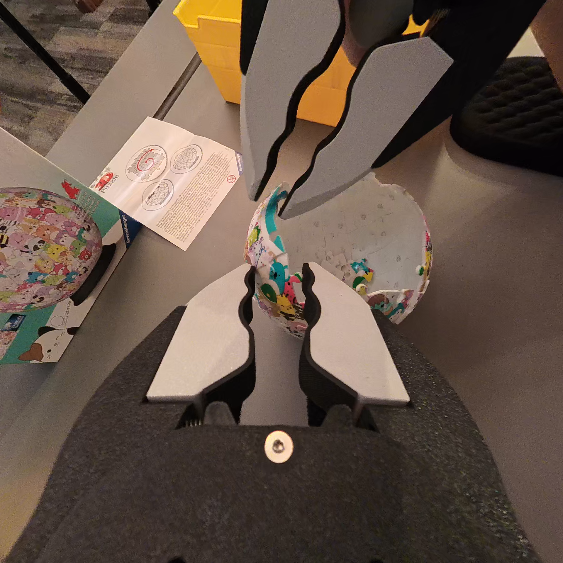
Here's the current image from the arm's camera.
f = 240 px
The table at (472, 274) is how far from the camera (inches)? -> about 8.8 in
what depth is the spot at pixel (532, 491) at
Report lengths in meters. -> about 0.174 m
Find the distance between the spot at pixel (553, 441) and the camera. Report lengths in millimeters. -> about 180 mm
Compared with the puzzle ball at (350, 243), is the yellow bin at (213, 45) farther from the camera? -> yes
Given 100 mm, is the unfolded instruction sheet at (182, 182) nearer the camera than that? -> no
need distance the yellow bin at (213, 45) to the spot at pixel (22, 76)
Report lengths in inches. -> about 115.1 in
